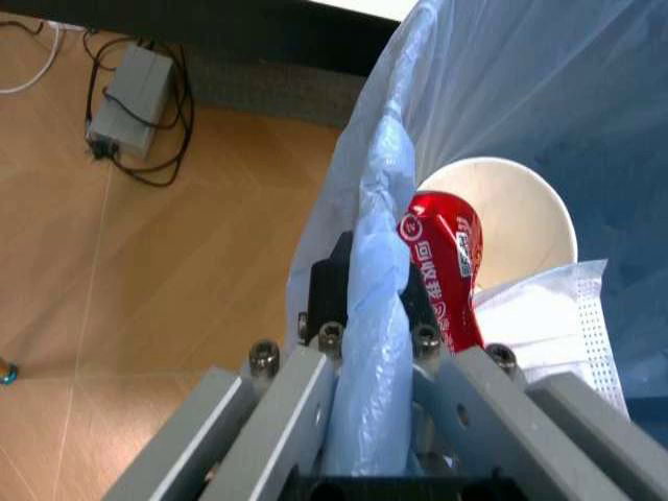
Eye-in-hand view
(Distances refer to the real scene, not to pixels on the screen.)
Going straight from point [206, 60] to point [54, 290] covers 57.1 cm.
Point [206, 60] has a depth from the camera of 93.4 cm.
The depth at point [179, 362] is 79.6 cm.
